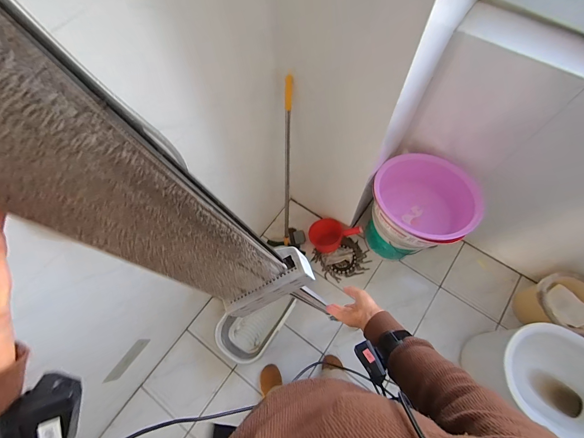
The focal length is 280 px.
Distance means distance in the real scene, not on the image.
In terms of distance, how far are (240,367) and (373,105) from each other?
1.221 meters

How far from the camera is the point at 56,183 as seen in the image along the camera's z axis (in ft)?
0.669

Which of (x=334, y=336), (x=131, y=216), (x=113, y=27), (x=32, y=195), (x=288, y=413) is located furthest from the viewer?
(x=334, y=336)

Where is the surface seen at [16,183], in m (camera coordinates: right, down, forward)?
(-0.185, -0.024, 0.194)

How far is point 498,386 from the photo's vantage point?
46.65 inches

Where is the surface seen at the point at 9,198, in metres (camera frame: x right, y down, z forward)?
(-0.198, -0.014, 0.202)

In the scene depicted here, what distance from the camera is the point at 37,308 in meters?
0.862

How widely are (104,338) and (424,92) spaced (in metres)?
1.504

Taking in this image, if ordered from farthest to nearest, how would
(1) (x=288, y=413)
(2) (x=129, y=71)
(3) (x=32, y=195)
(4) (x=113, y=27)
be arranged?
(2) (x=129, y=71) → (4) (x=113, y=27) → (1) (x=288, y=413) → (3) (x=32, y=195)

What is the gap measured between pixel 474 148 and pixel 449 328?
2.710 feet

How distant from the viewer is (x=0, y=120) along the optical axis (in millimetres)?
164

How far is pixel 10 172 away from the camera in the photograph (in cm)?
18.7

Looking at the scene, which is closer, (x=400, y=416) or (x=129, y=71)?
(x=400, y=416)

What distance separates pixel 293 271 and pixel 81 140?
32.6 centimetres

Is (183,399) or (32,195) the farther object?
(183,399)

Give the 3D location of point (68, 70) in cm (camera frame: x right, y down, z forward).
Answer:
(-12.6, -8.4, 16.5)

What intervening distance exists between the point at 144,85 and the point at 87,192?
460mm

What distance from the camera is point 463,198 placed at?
109.4cm

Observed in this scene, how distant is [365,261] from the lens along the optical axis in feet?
4.884

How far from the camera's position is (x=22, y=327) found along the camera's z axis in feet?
2.701

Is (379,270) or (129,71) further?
(379,270)

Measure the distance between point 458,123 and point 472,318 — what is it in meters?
0.917

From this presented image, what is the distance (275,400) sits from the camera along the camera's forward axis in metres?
0.397
